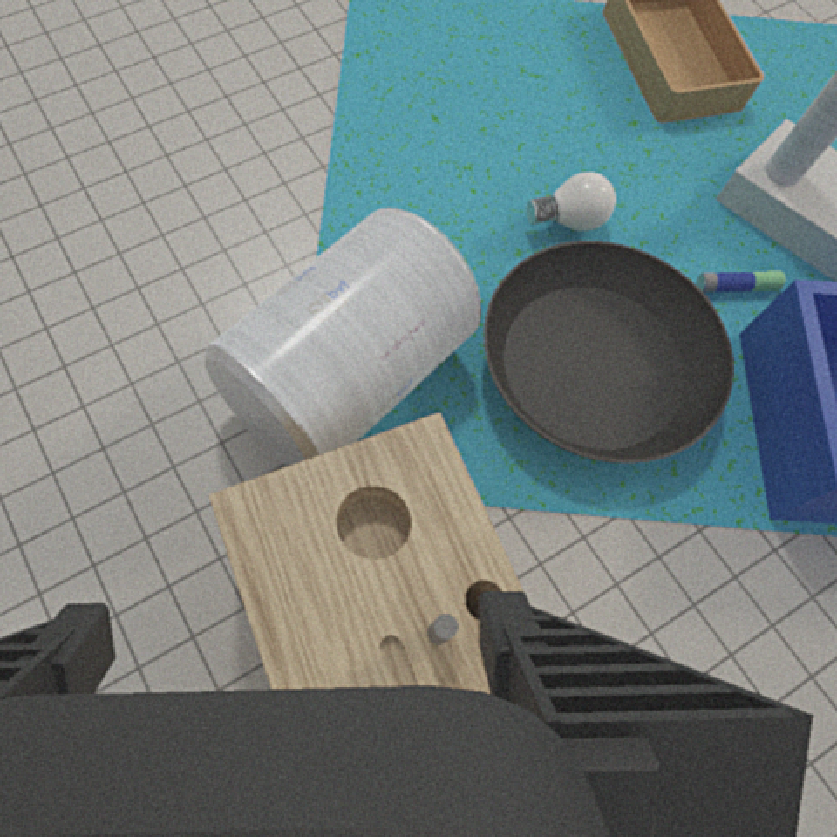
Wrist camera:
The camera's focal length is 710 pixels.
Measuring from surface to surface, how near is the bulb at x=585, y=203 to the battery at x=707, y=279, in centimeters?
5.8
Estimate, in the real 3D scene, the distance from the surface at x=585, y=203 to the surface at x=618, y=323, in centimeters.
6.6
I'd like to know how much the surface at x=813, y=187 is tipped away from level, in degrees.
1
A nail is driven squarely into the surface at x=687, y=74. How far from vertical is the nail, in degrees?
0
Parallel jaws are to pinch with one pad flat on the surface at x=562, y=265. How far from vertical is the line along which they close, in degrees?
57
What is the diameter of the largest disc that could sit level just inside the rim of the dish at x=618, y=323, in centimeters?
11.9
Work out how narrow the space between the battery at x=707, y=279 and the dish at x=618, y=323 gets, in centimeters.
2.3
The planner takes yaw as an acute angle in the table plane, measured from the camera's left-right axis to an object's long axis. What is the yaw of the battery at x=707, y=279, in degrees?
4
